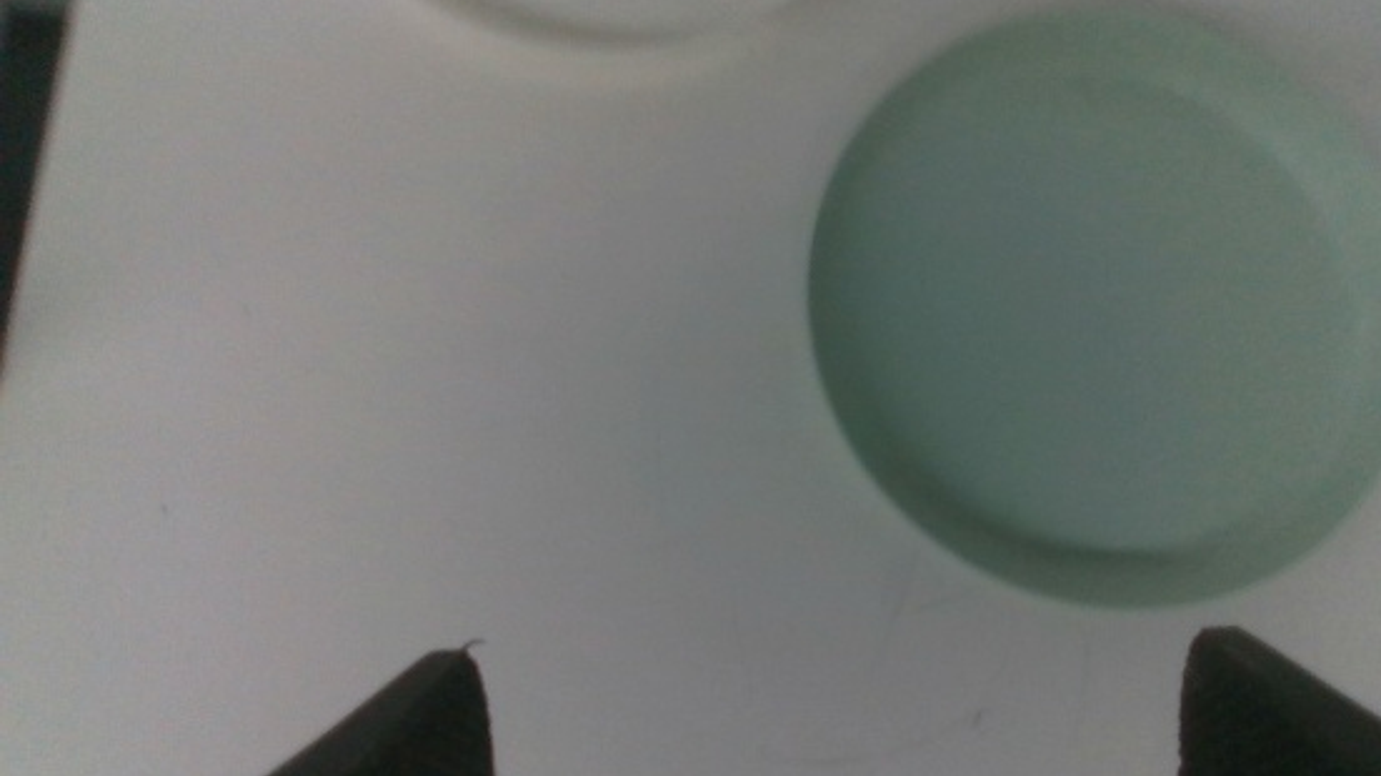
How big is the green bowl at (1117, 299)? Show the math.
Actual size ≈ 18.9 cm
Opposite edges: (871, 116), (1358, 500)
Size in the image = √((1358 - 871)² + (500 - 116)²) = 620 px
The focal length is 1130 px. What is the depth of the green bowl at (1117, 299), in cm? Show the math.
Distance = focal length · actual size / size in the image = 1130 · 18.9 / 620 = 34.4 cm
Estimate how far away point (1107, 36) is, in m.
0.366
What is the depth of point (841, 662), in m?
0.325
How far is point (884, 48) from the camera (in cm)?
35.7
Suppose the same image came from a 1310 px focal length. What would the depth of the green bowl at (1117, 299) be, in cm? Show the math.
Distance = focal length · actual size / size in the image = 1310 · 18.9 / 620 = 39.9 cm
